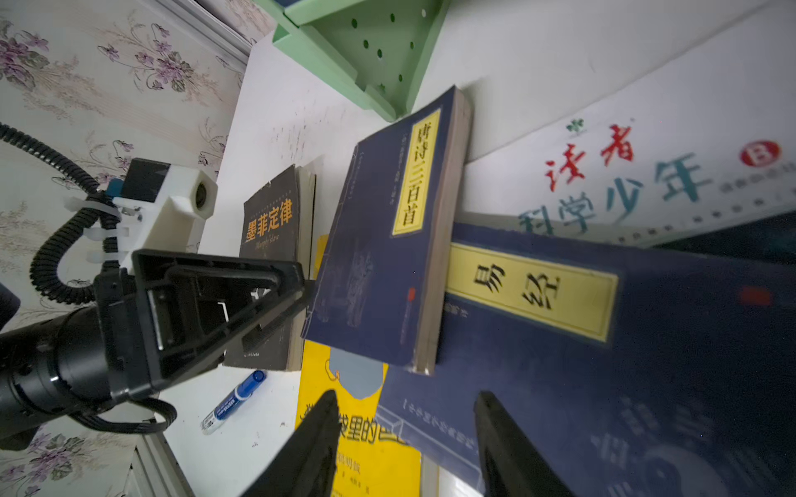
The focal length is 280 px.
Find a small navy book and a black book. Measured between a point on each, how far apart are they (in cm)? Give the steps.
Small navy book: pixel (378, 258), depth ≈ 20.3 cm
Black book: pixel (268, 232), depth ≈ 35.1 cm
Offset across the image ≈ 15.3 cm
Depth offset = 35.1 − 20.3 = 14.8 cm
Distance = √(offset across the image² + depth offset²) = √(15.3² + 14.8²) = 21.3 cm
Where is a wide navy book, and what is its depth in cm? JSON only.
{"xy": [603, 344], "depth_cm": 13.0}
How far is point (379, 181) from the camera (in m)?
0.237
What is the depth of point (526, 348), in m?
0.147
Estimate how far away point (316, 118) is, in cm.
36.9
